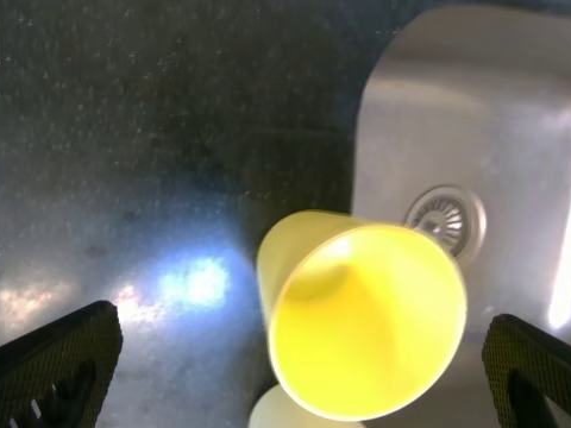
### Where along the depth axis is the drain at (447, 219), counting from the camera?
The camera is 25 cm from the drain at (447, 219).

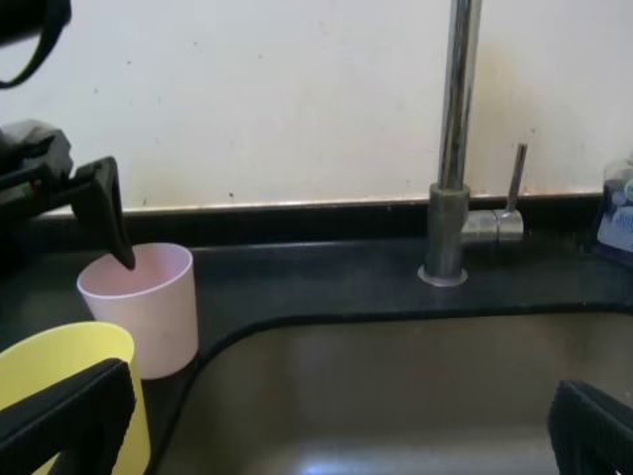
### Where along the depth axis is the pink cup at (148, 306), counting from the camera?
The camera is 28 cm from the pink cup at (148, 306).

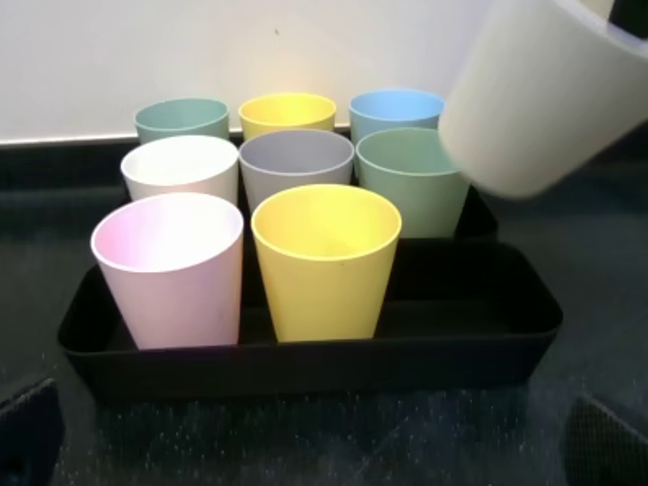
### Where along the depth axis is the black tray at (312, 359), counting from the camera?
The camera is 26 cm from the black tray at (312, 359).

